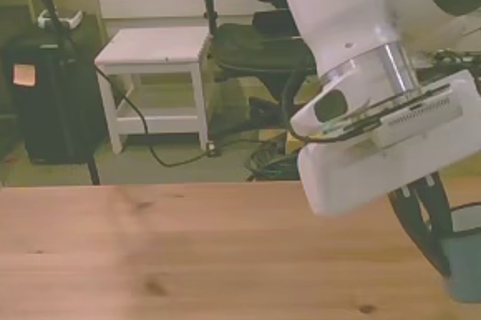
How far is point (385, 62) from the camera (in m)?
0.590
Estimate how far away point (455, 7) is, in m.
0.608
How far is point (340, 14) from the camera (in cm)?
58.5
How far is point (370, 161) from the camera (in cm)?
61.4
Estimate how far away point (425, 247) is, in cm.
63.9
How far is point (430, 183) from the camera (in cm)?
63.5
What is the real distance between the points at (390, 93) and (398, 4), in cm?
10.1
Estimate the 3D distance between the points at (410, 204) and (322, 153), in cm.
10.2
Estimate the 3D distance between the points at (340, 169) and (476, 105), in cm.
15.4
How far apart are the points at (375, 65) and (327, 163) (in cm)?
9.8
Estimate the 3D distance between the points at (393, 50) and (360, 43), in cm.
3.2
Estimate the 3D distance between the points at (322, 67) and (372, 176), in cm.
11.3
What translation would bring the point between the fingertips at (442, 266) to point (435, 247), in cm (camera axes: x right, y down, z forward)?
-1.0, -1.9, -1.3
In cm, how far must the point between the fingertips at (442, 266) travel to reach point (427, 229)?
4.3
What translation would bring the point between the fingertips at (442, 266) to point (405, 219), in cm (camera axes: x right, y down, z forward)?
-3.8, -4.6, -0.9
